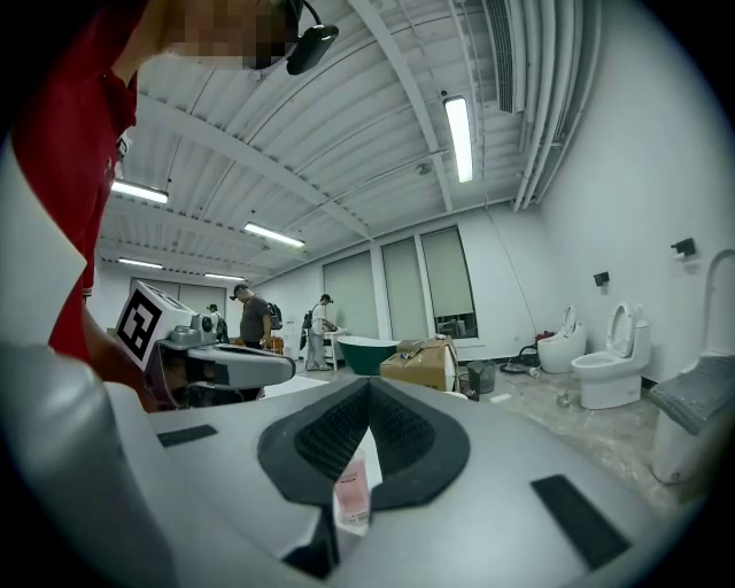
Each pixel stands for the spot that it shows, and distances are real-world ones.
<question>Quick check: how far is the spot at (449,278) from the spot at (481,250)?</question>
<answer>approx. 0.80 metres</answer>
<question>Can you tell how far the spot at (481,250) is from the camera?</question>
<answer>approx. 2.83 metres</answer>
<question>Judging from the image, how far is the spot at (474,171) from the spot at (276,186)?</question>
<answer>approx. 3.03 metres</answer>
<question>Could you estimate how far the spot at (434,314) is from the camera?</question>
<answer>approx. 3.30 metres</answer>
<question>The spot at (255,172) from the spot at (501,200), distance?</question>
<answer>approx. 3.95 metres</answer>
<question>Which lies at a shorter distance from the camera: the spot at (474,171) or the spot at (449,278)?</question>
<answer>the spot at (474,171)</answer>
<question>Next: the spot at (255,172) or the spot at (276,186), which is closer to the camera?</question>
<answer>the spot at (255,172)</answer>
<question>From where this photo was taken, how far away is the spot at (501,200)?</question>
<answer>approx. 2.45 metres</answer>
